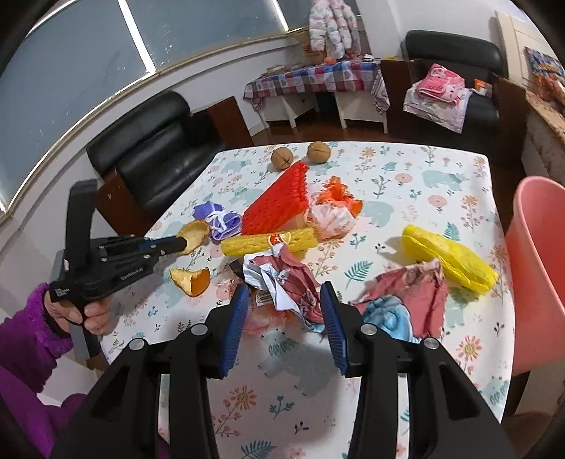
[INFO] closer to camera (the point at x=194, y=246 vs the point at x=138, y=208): The point at x=194, y=246.
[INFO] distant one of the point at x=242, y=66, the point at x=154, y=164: The point at x=242, y=66.
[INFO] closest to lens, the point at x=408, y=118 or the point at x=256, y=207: The point at x=256, y=207.
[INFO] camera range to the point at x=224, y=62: 56.6 inches.
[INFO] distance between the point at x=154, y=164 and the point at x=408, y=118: 63.1 inches.
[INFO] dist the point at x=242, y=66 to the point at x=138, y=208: 65.5 inches.
